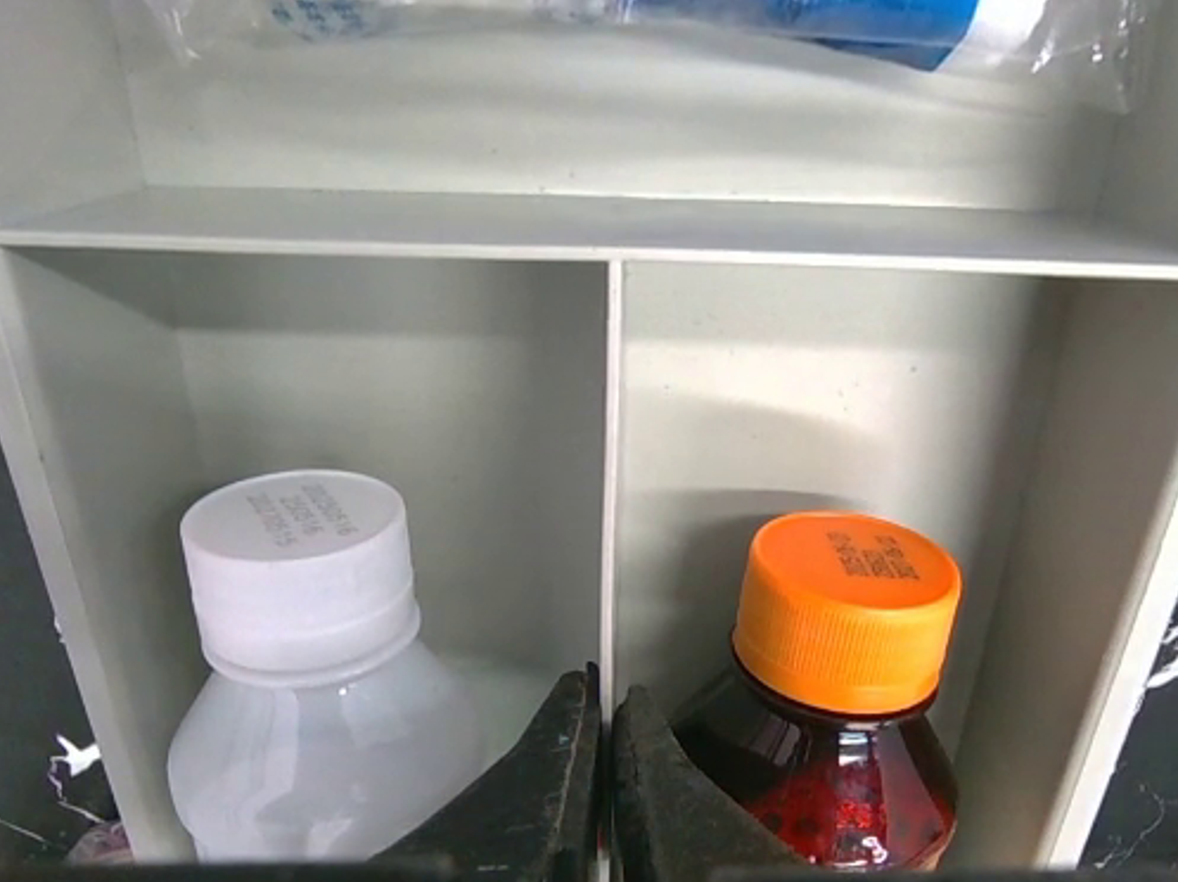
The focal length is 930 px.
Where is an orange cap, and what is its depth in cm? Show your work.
Location: (849, 596)
Edges: (743, 587), (948, 638)
Apparent size = √((948 − 743)² + (638 − 587)²) = 211 px
Physical size ≈ 2.9 cm
Distance = focal length × physical size ÷ apparent size = 930 × 2.9 ÷ 211 = 12.8 cm
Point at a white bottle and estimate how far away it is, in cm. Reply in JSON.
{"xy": [328, 738], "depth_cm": 12.8}
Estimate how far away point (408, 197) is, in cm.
14.4
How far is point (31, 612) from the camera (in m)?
0.246
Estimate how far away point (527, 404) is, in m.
0.165
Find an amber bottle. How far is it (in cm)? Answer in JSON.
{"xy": [816, 738], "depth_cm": 13.0}
